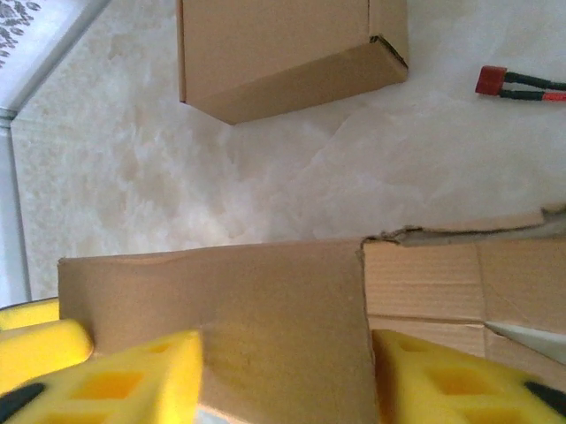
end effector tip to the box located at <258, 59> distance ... 17.8 centimeters.
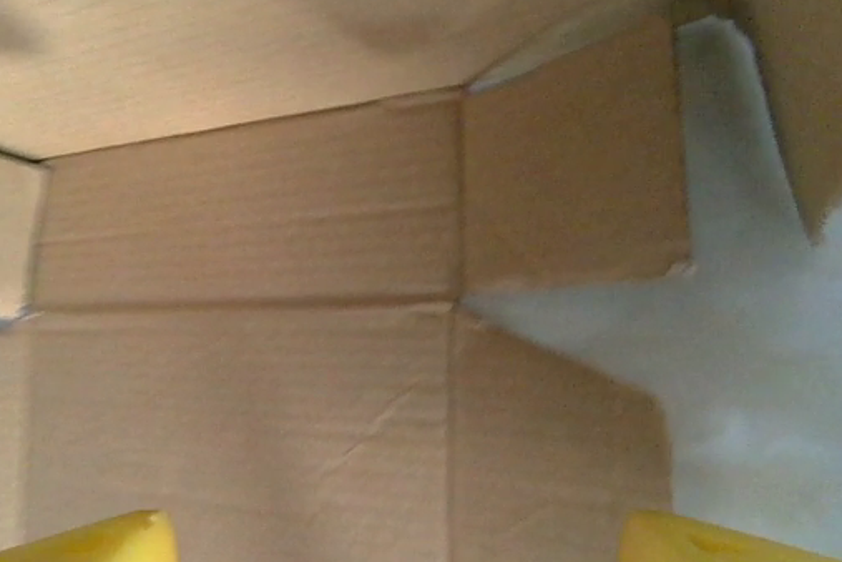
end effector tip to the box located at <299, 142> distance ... 11.0 centimeters.
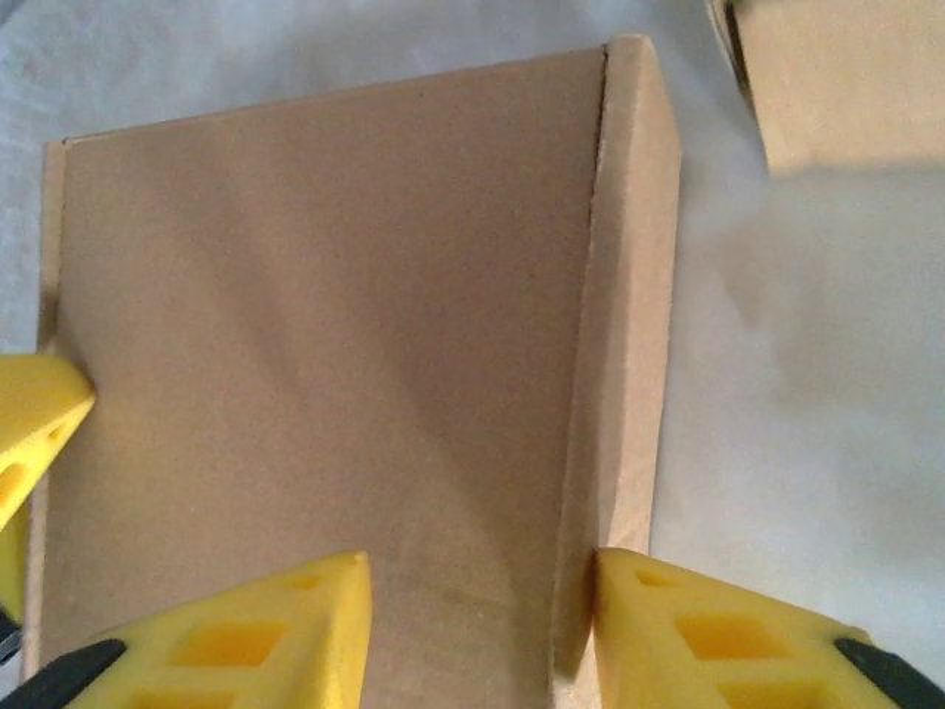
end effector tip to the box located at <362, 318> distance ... 5.0 centimeters.
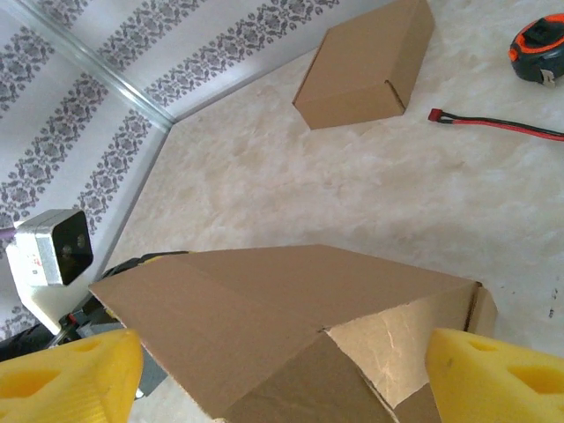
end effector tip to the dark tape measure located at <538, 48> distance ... 36.3 centimeters.
